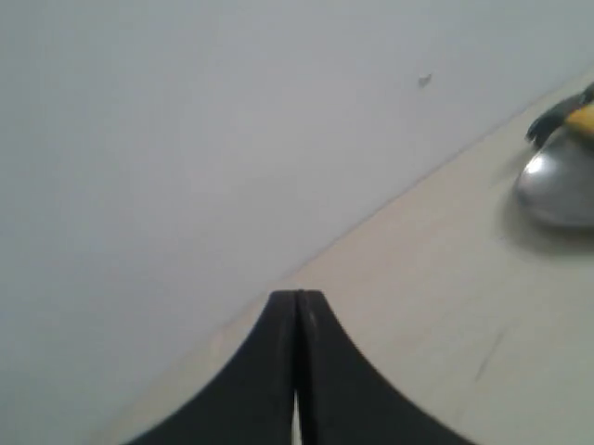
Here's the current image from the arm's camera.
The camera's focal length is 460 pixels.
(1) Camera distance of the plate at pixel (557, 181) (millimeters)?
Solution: ~473mm
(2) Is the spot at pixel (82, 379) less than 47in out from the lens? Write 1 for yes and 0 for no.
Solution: 1
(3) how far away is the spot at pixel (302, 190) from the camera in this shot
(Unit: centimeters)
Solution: ~69.0cm
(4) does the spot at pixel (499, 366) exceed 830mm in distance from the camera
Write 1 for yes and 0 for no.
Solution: 0
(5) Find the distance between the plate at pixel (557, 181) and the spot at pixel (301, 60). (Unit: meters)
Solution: ~0.344m
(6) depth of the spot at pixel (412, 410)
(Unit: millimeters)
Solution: ~68mm
